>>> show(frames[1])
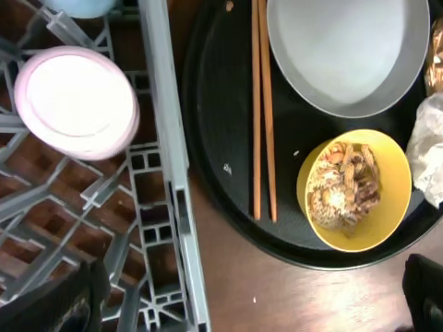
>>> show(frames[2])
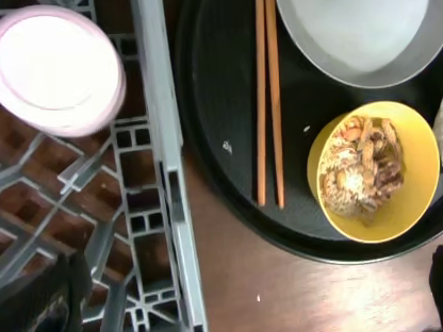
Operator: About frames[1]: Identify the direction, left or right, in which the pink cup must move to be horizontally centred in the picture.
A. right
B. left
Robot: A.
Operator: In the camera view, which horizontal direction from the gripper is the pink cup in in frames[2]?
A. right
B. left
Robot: B.
